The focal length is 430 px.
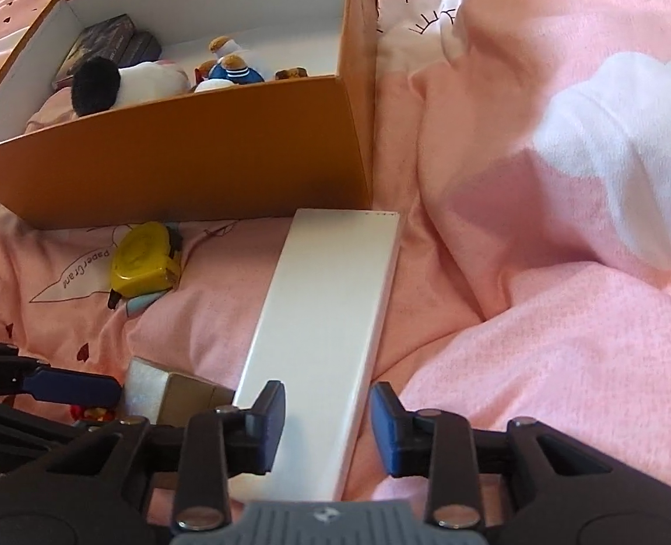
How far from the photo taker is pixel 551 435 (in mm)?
78

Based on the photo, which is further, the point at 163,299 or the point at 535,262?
the point at 163,299

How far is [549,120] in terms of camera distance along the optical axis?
174 millimetres

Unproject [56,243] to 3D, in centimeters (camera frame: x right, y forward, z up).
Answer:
(-22.5, 30.2, 2.5)

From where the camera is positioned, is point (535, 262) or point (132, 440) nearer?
point (132, 440)

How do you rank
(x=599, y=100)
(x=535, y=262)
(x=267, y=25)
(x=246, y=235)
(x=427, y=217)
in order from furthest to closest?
(x=267, y=25), (x=246, y=235), (x=427, y=217), (x=535, y=262), (x=599, y=100)

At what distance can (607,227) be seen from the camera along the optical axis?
0.158m

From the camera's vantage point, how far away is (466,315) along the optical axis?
0.222 metres

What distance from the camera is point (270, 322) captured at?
20.8 cm

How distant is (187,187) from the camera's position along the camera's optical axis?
0.252m

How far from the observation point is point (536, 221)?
19.2 cm

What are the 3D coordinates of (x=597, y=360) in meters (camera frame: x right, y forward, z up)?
(0.089, 0.127, -0.029)

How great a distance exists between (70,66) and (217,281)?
0.888 ft

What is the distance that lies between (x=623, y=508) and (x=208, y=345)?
0.221 m

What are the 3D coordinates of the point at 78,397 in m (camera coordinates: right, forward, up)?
(-0.136, 0.197, -0.065)

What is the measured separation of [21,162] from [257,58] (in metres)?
0.216

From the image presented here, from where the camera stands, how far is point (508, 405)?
15.0cm

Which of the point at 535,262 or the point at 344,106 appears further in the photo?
the point at 535,262

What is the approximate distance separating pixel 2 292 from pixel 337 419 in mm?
278

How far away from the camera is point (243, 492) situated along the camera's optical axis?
169 mm

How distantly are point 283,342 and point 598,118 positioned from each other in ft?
0.573

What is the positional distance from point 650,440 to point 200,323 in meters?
0.226

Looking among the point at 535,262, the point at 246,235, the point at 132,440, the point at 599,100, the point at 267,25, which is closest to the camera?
the point at 132,440
